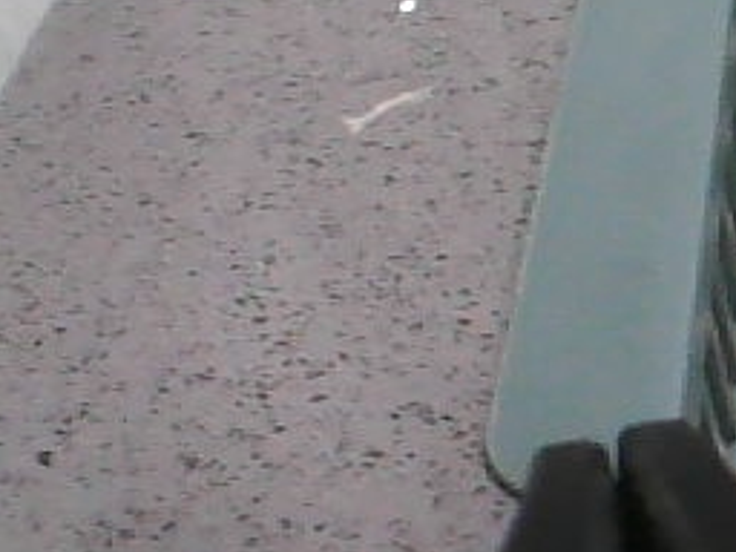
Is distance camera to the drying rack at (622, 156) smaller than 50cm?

Yep.

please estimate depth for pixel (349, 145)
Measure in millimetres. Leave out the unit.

333

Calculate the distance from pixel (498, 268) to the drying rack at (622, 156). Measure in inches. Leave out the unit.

1.5

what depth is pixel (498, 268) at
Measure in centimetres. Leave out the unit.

30.0

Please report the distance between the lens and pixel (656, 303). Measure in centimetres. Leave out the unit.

25.2

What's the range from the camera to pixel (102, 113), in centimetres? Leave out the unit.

35.7

